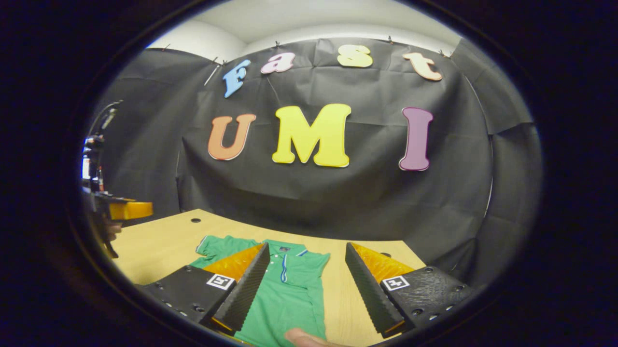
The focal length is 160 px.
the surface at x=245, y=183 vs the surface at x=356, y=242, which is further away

The surface at x=245, y=183.

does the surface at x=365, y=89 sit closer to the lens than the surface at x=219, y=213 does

Yes.

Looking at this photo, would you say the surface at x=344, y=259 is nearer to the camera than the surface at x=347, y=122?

Yes.

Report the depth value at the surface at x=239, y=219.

76 cm.

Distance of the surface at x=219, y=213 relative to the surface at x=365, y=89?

108 cm.

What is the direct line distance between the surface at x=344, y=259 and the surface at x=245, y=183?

58 cm.

